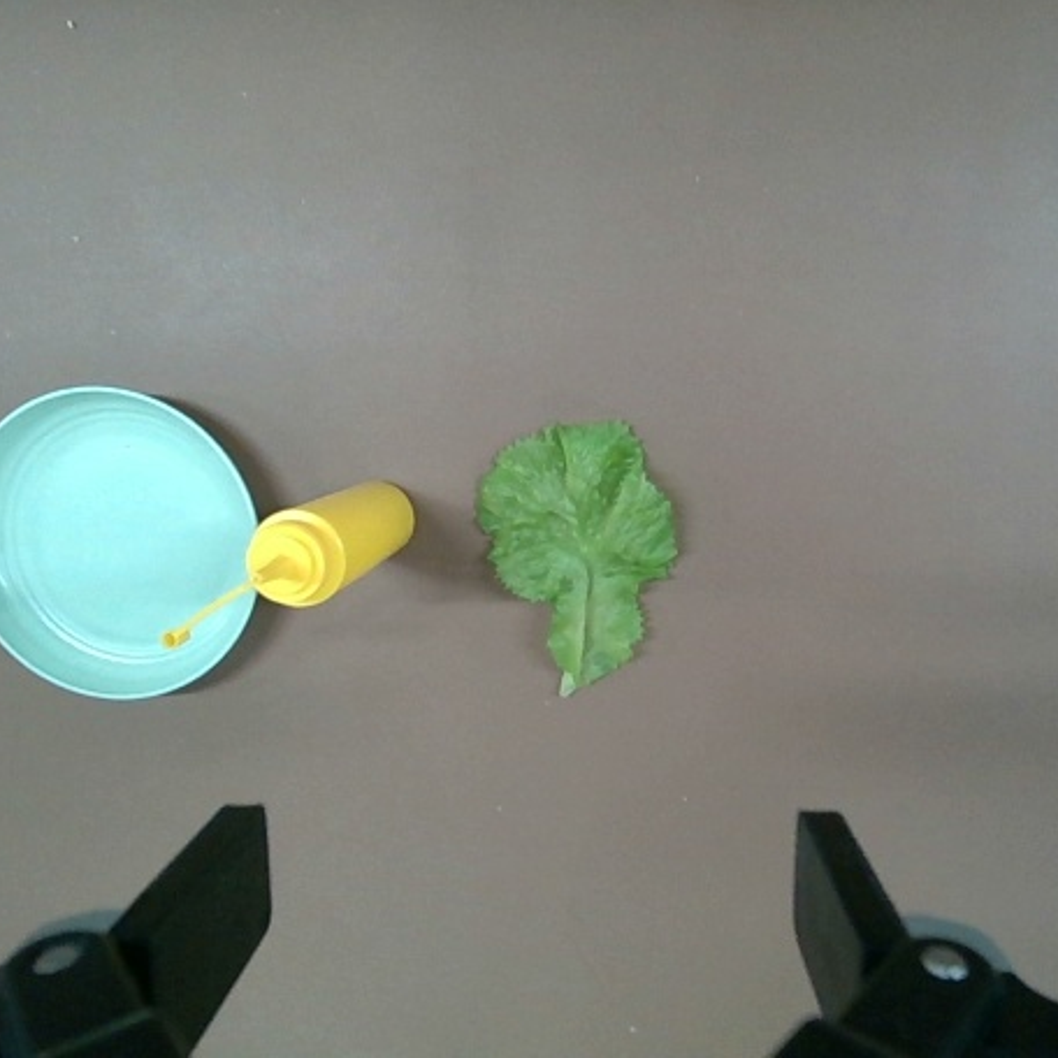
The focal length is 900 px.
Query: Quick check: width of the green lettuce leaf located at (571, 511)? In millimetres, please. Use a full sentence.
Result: Edge to edge, the green lettuce leaf located at (571, 511) spans 111 millimetres.
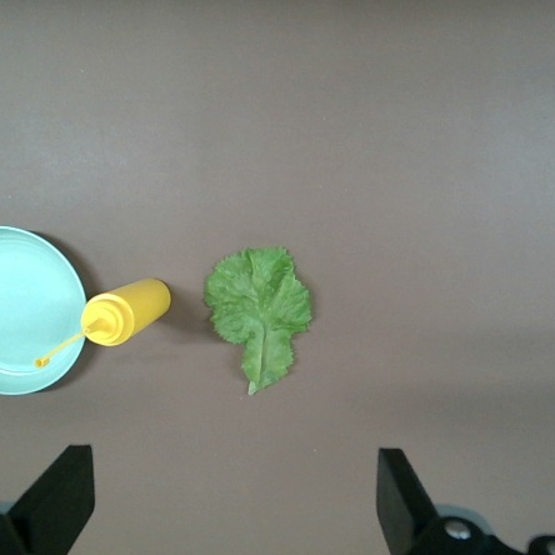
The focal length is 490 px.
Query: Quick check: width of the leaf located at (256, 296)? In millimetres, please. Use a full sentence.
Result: Edge to edge, the leaf located at (256, 296) spans 111 millimetres.
